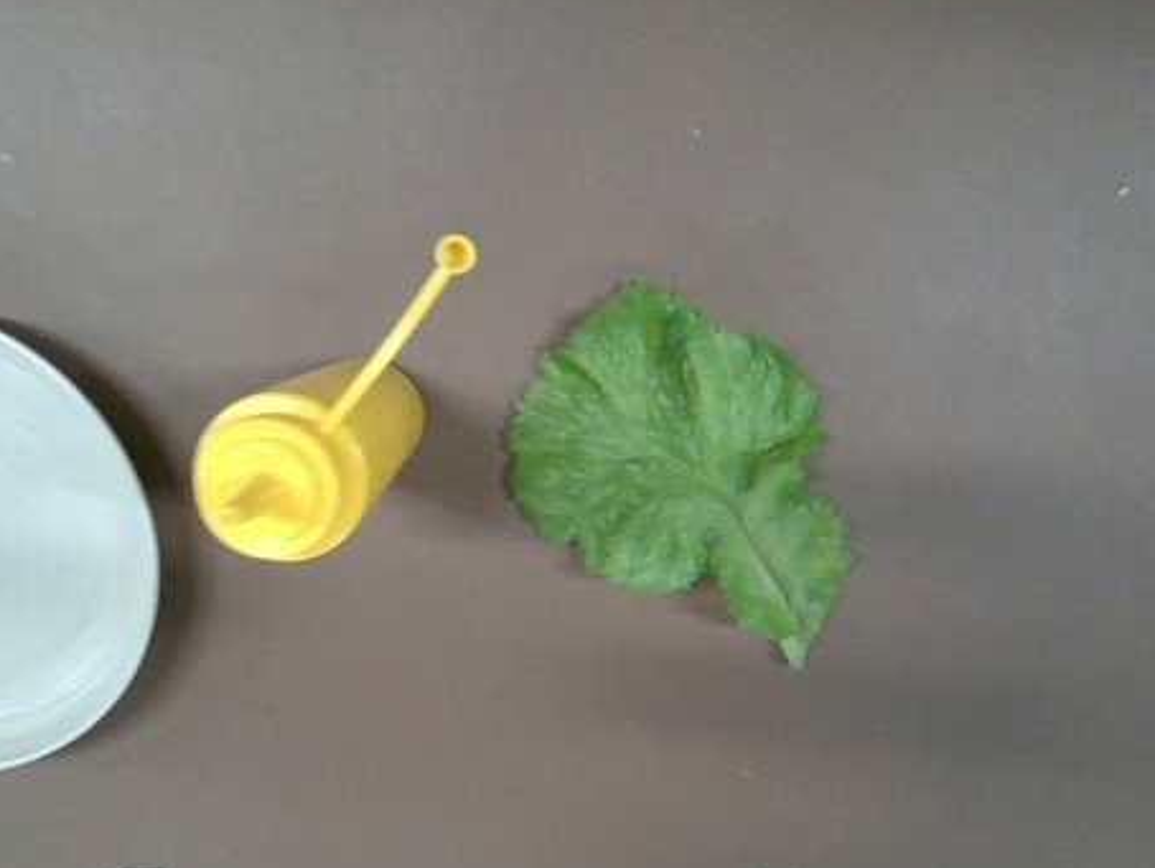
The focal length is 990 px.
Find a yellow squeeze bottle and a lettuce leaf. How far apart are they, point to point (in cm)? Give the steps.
Yellow squeeze bottle: at (296, 459), depth ~ 25.5 cm
Lettuce leaf: at (662, 434), depth ~ 39.0 cm
Offset in the image plane ~ 11.5 cm
Depth offset = 39.0 - 25.5 = 13.5 cm
Total distance = sqrt(offset in the image plane**2 + depth offset**2) = sqrt(11.5**2 + 13.5**2) = 17.7 cm
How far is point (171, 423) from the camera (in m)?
0.41
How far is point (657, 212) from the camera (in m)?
0.38
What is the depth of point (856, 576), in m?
0.42
